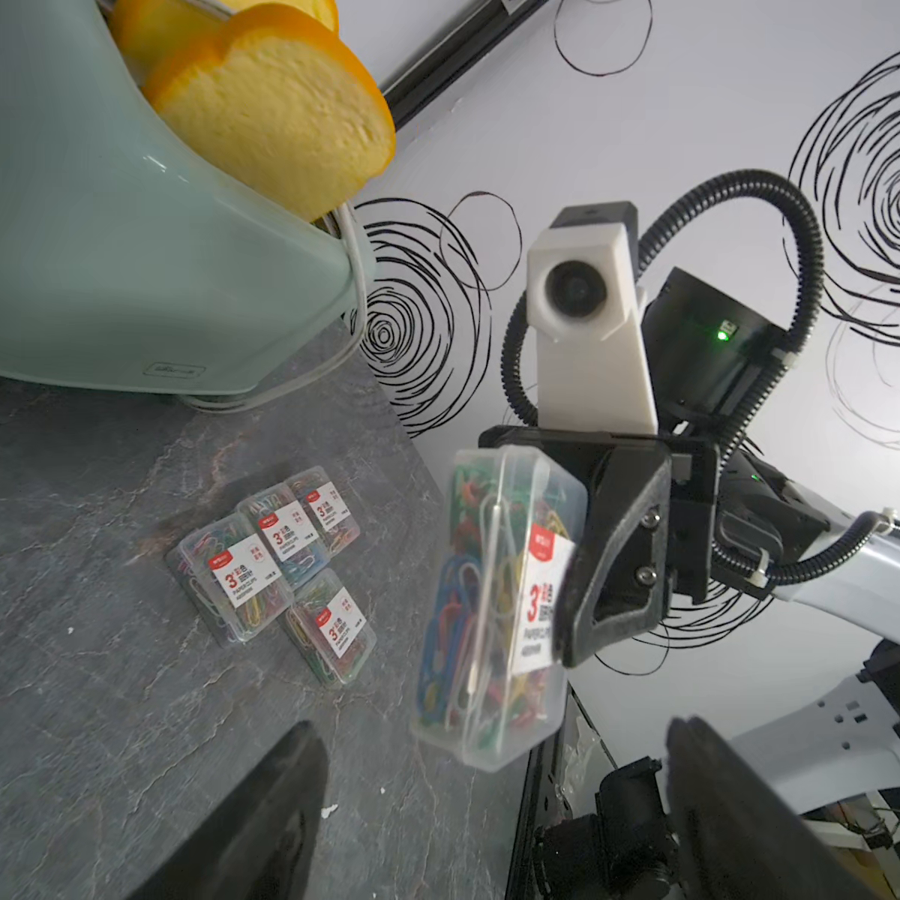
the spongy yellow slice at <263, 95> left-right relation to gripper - left
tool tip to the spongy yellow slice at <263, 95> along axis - 21.2 centimeters
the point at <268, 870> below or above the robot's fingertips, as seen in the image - below
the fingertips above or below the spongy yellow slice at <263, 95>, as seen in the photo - below
